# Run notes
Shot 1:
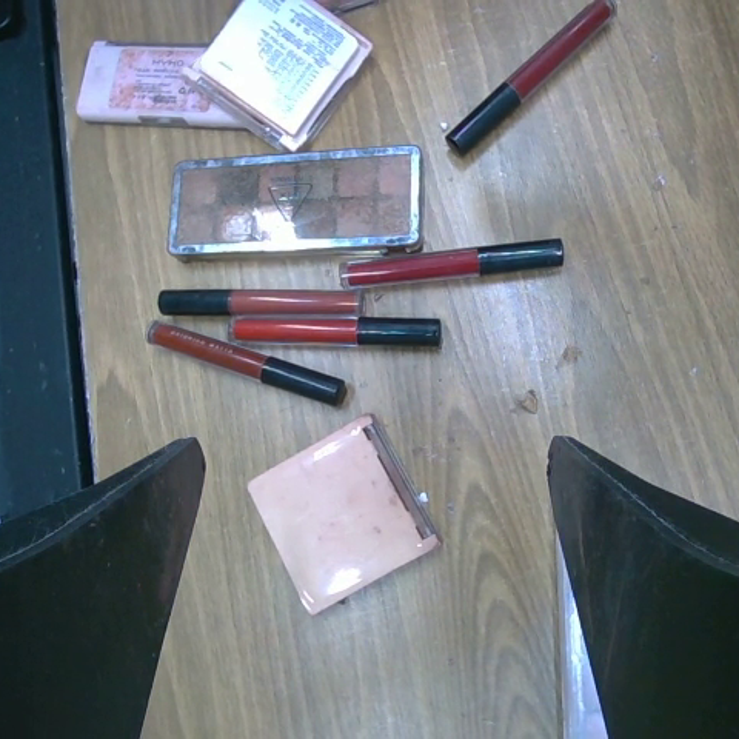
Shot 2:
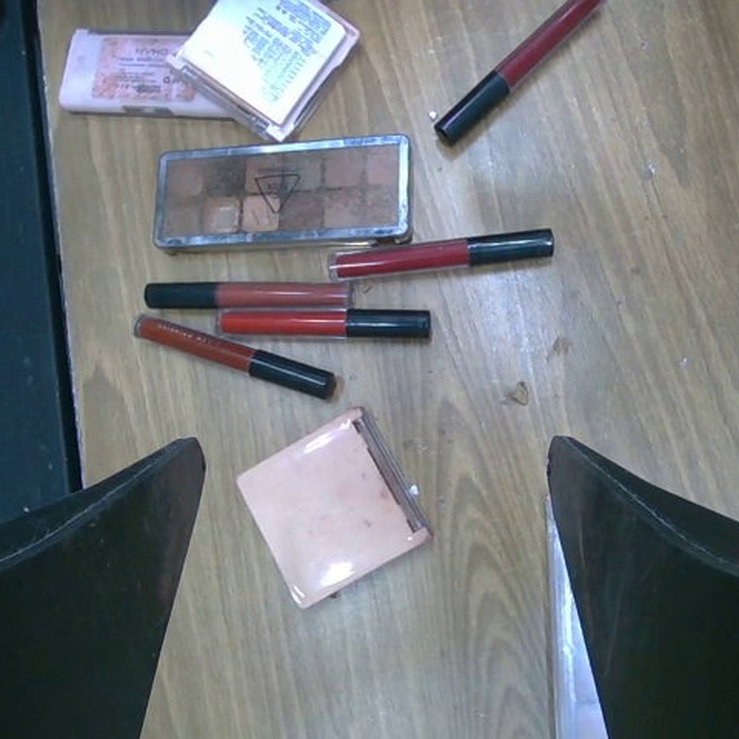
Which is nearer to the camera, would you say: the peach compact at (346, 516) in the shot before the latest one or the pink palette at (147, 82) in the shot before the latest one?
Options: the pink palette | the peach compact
the peach compact
